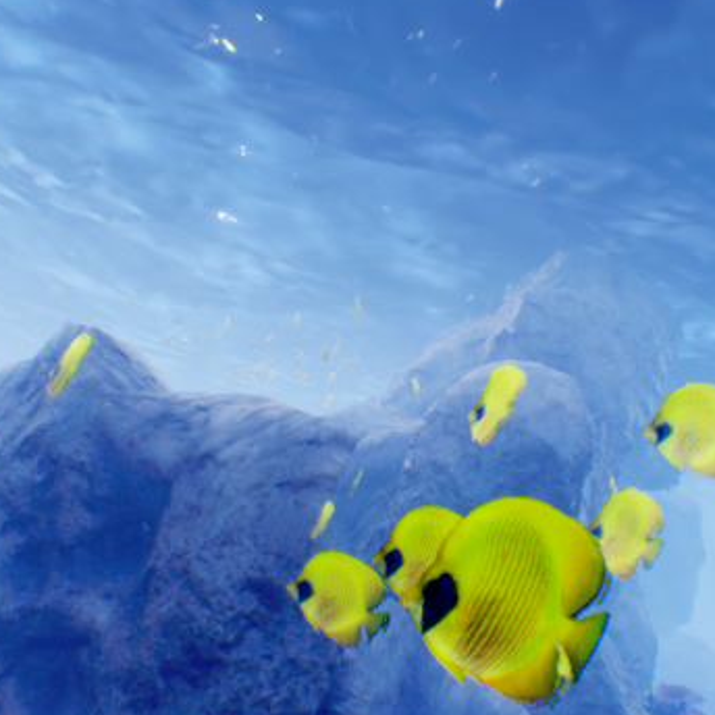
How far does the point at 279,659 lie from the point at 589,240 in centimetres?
1246

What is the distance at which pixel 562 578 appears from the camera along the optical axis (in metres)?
1.80

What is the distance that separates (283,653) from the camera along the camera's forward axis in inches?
227

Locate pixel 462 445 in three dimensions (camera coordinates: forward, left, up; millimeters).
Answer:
(9525, -1542, -1259)

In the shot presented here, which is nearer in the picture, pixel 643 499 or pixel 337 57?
pixel 643 499

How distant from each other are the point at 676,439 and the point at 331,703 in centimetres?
399

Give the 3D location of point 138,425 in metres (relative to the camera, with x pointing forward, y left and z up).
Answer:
(6.97, 2.20, -0.68)

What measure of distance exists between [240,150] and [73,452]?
1013cm

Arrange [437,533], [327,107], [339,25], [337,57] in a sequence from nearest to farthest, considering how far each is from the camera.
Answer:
[437,533] → [339,25] → [337,57] → [327,107]

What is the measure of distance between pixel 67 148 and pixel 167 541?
14.3 metres

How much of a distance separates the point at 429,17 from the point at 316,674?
8831 mm

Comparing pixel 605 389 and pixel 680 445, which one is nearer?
pixel 680 445

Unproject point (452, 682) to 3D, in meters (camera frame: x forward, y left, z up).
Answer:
(9.06, -1.31, -4.39)

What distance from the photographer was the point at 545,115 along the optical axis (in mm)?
11220

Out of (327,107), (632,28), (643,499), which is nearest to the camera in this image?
(643,499)

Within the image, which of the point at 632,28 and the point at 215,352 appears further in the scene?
the point at 215,352

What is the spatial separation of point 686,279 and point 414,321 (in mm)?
10596

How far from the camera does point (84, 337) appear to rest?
5.75 metres

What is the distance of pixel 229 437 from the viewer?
6762mm

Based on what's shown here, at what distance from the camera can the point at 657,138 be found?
36.2 feet

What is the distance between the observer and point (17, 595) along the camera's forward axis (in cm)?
657

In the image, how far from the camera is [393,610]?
30.4 feet

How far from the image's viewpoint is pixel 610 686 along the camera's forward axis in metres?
9.79
